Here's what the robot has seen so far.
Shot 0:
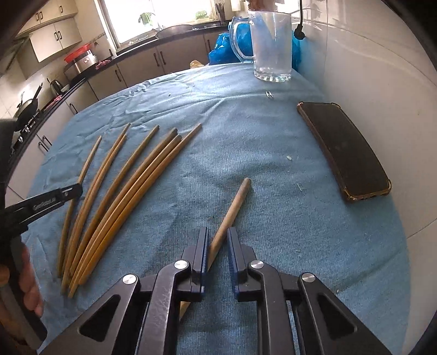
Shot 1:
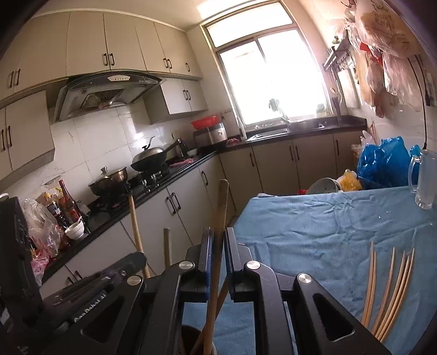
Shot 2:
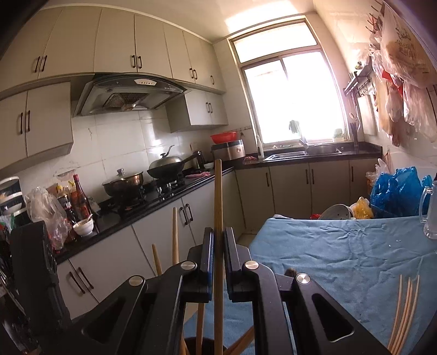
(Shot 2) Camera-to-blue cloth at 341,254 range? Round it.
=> roughly 12 inches
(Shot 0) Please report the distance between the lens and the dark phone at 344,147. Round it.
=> roughly 6 inches
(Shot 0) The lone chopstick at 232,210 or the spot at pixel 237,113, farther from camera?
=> the spot at pixel 237,113
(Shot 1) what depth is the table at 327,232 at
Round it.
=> roughly 12 inches
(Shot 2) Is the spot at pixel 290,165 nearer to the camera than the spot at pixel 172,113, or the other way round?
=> the spot at pixel 290,165
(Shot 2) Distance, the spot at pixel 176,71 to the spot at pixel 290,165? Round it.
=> roughly 52 inches
